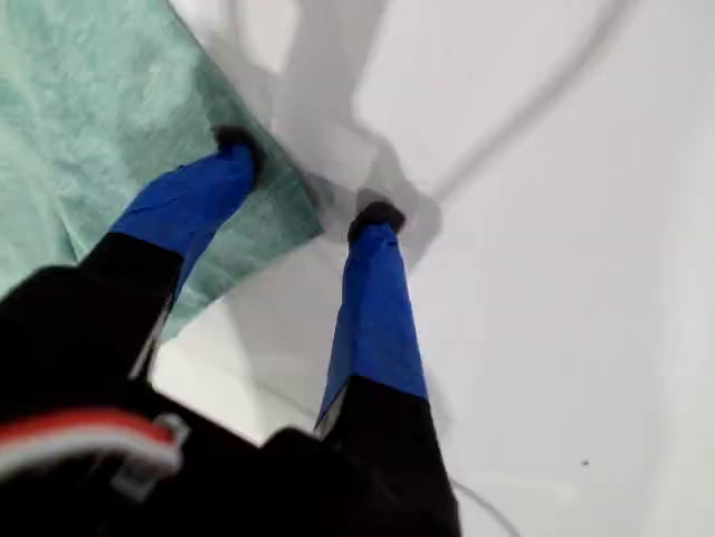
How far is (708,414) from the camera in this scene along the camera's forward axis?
188mm

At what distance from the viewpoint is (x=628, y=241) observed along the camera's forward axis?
162 mm

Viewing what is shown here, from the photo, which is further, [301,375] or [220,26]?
[301,375]

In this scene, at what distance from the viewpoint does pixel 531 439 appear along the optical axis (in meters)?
0.224

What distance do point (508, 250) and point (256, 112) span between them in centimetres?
9.2

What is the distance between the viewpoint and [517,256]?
175 mm

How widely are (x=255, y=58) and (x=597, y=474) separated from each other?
0.668 ft

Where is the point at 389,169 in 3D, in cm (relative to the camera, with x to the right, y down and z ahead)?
(1.1, -3.1, 17.2)

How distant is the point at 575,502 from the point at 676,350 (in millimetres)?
98

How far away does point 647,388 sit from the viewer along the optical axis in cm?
19.0

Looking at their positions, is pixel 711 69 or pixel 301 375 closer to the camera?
pixel 711 69

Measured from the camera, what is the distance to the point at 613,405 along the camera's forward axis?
0.652 ft

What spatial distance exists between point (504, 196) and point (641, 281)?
0.162 ft

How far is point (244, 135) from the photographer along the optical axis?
180 millimetres

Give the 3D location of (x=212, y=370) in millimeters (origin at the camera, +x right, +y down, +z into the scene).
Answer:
(-72, 52, 280)

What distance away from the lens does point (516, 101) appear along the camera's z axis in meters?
0.149
